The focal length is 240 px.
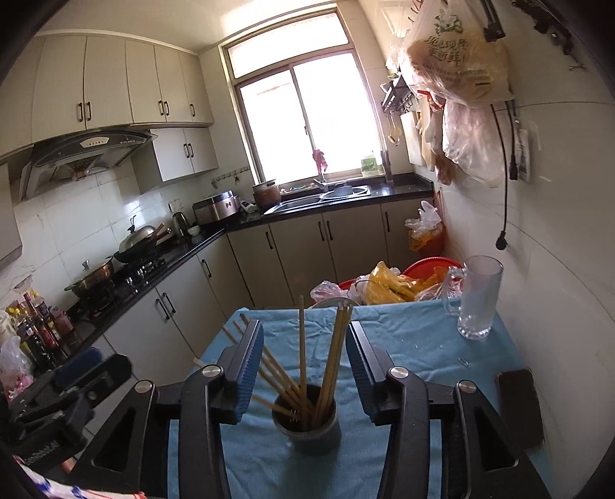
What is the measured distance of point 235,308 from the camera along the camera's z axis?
170.6cm

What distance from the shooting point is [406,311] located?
1.681 feet

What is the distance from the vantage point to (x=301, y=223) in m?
1.51

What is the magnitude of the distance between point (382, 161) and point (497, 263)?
1.55 metres

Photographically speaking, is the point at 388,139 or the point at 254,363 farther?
the point at 388,139

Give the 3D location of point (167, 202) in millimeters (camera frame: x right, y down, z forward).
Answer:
(-1178, -551, 1753)

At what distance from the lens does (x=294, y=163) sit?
1977mm

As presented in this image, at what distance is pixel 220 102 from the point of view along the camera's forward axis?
170.2 cm

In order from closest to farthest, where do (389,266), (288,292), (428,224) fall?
(428,224)
(389,266)
(288,292)

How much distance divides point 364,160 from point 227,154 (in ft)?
4.04

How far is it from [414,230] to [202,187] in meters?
1.98

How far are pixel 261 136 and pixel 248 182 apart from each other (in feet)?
1.50

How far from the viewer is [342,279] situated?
5.362 feet

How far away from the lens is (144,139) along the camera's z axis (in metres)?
1.03

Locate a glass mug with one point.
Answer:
(477,303)

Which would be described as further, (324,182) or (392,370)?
(324,182)

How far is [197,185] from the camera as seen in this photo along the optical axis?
6.982 ft

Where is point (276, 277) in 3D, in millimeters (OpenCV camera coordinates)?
(-200, 92, 1764)

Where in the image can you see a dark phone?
(519, 403)
